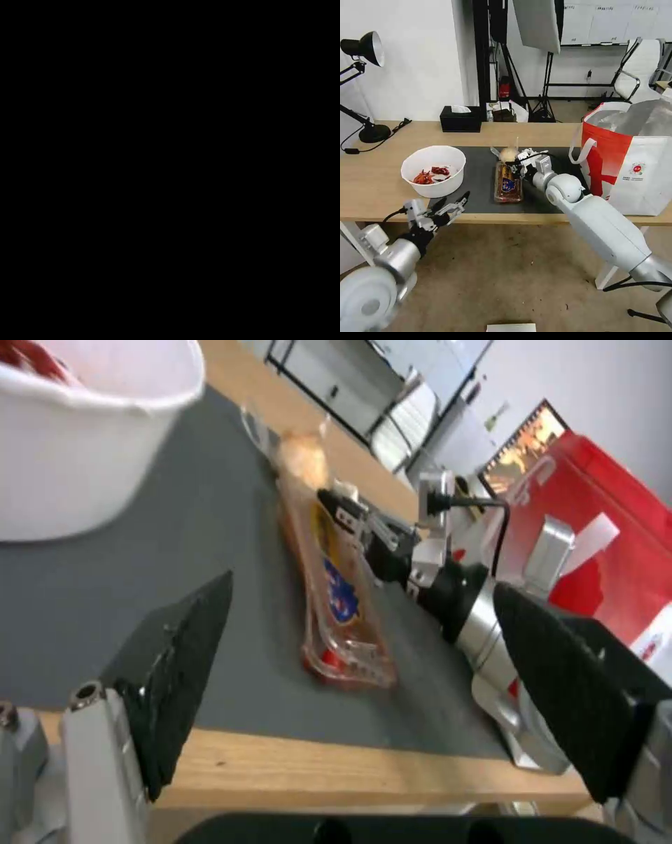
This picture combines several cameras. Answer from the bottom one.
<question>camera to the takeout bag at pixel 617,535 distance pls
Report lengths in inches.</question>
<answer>Somewhere near 15.0in.</answer>
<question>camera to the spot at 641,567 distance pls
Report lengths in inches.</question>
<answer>Somewhere near 15.1in.</answer>
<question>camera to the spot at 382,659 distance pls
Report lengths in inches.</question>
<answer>Somewhere near 12.8in.</answer>
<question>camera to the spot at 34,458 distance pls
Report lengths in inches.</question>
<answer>Somewhere near 6.2in.</answer>
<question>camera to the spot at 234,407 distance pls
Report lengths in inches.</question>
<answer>Somewhere near 19.0in.</answer>
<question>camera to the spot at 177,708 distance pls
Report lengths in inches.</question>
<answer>Somewhere near 3.5in.</answer>
